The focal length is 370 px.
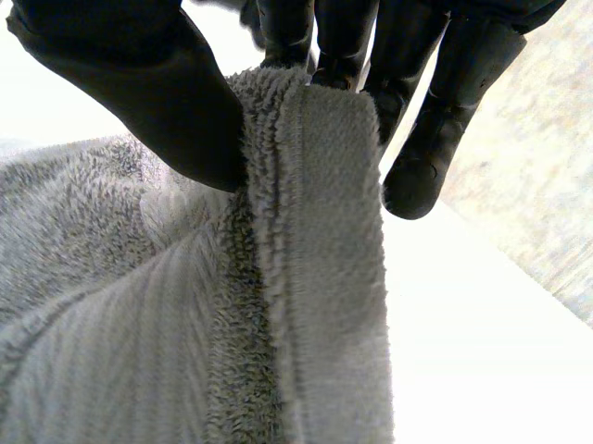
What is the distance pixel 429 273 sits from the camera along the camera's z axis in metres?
0.436

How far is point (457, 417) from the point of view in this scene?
0.273 metres

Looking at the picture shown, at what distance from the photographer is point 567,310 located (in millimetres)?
533

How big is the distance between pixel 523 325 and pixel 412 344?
20.8cm

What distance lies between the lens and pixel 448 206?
679 mm

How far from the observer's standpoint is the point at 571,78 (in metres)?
0.534

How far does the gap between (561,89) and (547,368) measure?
1.355 feet

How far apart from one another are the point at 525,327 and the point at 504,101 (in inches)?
14.93

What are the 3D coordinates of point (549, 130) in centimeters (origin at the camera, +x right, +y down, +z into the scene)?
(39.3, -13.5, 55.4)

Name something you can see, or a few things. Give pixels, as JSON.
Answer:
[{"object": "towel", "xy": [186, 324]}]

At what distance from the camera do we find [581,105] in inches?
20.64

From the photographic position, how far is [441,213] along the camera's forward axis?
639 millimetres

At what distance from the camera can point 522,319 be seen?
44.3 centimetres

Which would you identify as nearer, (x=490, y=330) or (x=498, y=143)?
(x=490, y=330)

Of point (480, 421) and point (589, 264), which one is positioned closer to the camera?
point (480, 421)

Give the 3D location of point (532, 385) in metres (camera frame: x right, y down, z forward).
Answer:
(0.228, 0.159, 0.344)

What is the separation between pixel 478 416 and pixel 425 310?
107mm

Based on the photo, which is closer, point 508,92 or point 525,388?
point 525,388
